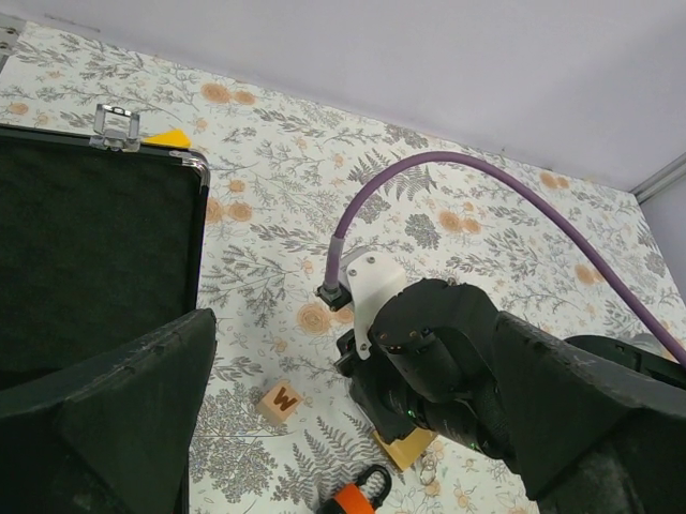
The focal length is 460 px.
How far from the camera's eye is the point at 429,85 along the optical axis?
0.72 metres

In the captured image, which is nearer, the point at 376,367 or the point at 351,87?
the point at 376,367

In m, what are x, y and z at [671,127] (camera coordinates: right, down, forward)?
(0.601, -0.236, 0.818)

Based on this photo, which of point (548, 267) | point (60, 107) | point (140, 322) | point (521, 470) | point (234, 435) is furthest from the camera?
point (548, 267)

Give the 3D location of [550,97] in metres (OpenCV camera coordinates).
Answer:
(0.342, -0.262, 0.747)

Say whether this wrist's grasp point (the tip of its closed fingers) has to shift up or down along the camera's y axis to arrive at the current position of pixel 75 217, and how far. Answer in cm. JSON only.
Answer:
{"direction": "up", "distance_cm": 4.7}

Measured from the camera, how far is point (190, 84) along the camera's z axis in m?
0.65

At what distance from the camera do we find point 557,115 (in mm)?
781

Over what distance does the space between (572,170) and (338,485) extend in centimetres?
76.5

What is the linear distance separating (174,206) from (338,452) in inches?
11.60

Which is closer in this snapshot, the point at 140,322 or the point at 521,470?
the point at 521,470

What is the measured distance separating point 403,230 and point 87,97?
0.44 meters

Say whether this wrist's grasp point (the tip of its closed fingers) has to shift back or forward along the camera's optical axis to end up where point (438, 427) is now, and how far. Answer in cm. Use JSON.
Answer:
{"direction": "forward", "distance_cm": 15.9}

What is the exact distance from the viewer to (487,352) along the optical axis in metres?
0.25

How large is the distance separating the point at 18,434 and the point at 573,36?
0.78 metres

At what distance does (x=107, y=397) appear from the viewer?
87mm

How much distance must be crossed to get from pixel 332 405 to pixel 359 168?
13.84 inches

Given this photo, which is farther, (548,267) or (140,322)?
(548,267)

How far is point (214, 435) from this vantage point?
0.43 meters

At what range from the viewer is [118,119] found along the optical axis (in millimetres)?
297

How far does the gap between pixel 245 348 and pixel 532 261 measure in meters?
0.48

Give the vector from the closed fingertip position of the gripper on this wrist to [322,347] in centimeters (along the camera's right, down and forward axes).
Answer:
(-2.5, 8.1, 36.9)

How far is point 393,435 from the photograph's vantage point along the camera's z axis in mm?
375

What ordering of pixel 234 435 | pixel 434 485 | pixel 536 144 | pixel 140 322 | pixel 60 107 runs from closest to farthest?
pixel 140 322 → pixel 234 435 → pixel 434 485 → pixel 60 107 → pixel 536 144

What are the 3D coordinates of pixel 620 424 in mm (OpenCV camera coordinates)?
(47, 28, 75)

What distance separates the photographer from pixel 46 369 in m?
0.37

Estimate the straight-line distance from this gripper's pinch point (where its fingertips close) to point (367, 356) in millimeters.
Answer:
215
